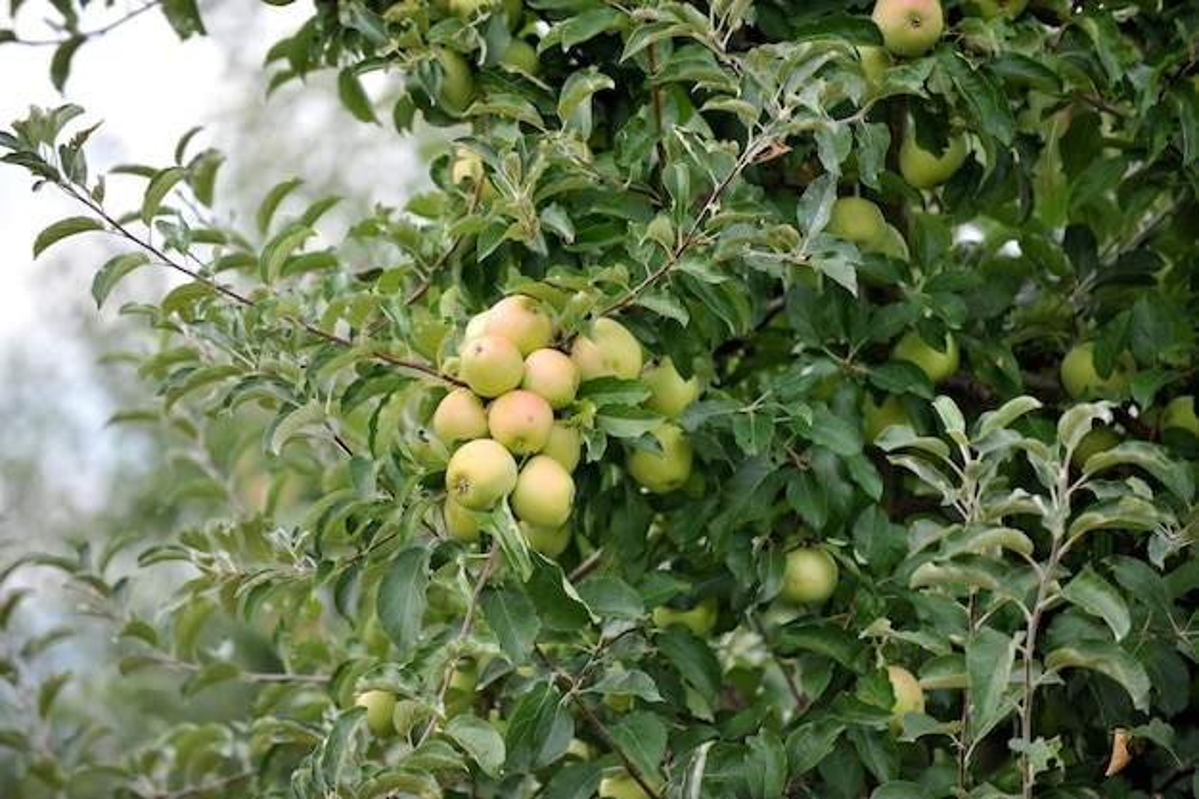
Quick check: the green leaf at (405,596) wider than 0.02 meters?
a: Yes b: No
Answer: a: Yes
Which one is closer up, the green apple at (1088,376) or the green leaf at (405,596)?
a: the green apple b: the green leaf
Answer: b: the green leaf
